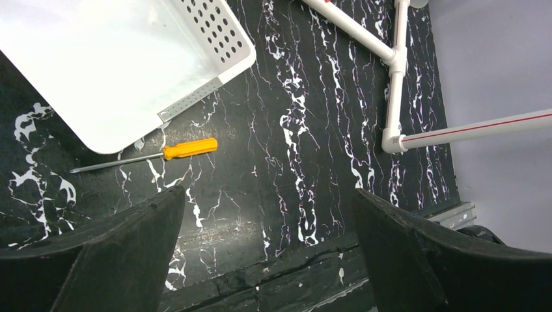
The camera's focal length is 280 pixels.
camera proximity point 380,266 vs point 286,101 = Point 380,266
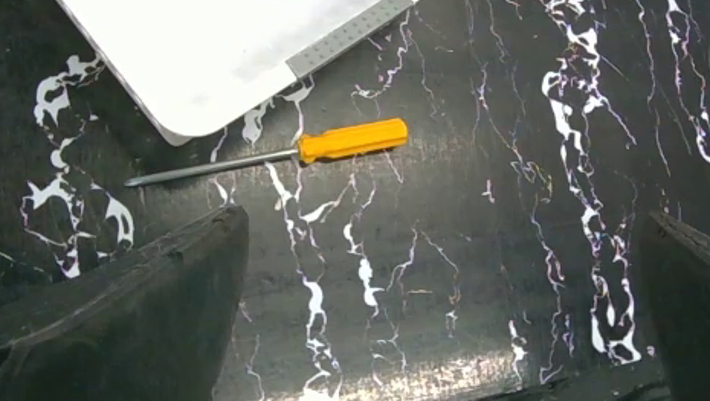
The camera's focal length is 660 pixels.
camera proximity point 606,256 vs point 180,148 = Point 180,148
